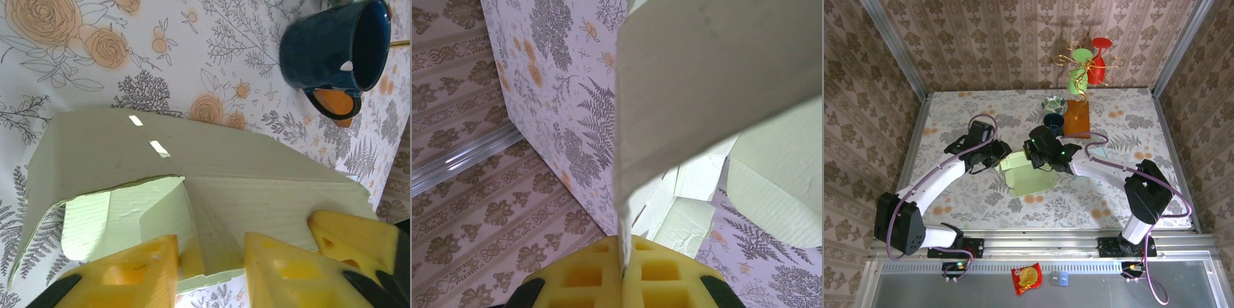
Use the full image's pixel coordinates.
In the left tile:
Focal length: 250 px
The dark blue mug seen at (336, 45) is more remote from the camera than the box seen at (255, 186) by 4.5 in.
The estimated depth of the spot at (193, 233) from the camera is 3.7 in.
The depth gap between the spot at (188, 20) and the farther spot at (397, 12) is 9.9 in.
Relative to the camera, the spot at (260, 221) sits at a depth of 4.4 in.
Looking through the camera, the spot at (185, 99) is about 9.1 in away.
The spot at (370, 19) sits 10.4 in from the camera.
